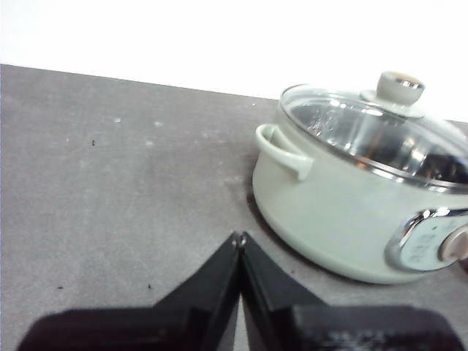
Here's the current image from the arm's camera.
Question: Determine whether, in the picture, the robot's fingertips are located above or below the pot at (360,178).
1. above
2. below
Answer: 2

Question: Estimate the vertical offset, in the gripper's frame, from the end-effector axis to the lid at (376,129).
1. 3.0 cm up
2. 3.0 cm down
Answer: 2

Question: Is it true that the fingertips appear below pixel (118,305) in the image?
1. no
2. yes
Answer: 1

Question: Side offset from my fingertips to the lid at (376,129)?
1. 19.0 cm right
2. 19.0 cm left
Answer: 1

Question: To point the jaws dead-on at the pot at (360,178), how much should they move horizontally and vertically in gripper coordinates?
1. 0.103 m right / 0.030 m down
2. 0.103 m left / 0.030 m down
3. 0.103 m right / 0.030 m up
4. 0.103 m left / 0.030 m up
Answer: 1

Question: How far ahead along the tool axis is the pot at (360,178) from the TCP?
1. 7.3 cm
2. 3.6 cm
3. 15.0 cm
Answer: 3

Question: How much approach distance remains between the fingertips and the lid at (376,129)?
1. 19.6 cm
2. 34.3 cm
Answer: 2

